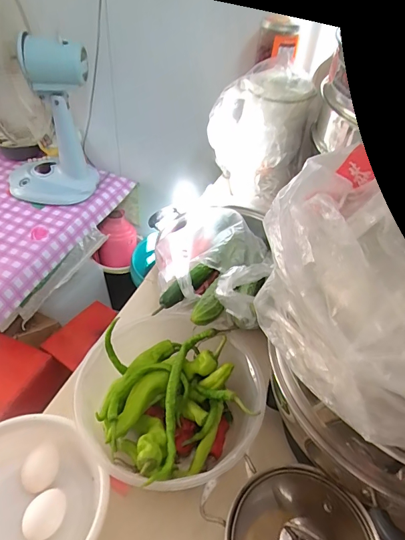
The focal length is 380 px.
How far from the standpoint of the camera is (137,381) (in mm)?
521

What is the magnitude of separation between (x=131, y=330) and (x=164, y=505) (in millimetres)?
229

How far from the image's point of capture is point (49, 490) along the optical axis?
0.456m

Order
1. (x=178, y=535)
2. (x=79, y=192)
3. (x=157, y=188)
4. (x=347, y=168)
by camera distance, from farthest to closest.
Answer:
(x=157, y=188), (x=79, y=192), (x=178, y=535), (x=347, y=168)

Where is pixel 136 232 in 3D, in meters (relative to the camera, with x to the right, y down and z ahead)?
(-0.259, -0.144, 1.481)

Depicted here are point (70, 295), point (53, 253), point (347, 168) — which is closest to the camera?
point (347, 168)

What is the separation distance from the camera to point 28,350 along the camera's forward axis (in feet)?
3.547

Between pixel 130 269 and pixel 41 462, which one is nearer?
pixel 41 462

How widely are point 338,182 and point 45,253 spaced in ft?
3.067

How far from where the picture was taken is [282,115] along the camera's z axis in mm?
762

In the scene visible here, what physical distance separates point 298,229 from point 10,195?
1.214 m

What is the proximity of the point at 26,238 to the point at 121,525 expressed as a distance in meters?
0.858

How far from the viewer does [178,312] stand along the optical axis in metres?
0.575

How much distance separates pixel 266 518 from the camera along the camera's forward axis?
460mm

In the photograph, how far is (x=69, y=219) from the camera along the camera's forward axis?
3.853ft

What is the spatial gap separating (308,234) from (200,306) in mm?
272

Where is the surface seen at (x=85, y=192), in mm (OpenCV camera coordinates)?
(-378, -252, 1235)

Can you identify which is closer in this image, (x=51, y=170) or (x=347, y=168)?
(x=347, y=168)

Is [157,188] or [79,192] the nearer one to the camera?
[79,192]

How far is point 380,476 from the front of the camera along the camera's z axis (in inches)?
13.77

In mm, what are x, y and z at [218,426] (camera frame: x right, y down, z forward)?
(21, 209, 511)

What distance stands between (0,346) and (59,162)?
0.618 meters

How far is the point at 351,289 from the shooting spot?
255 mm
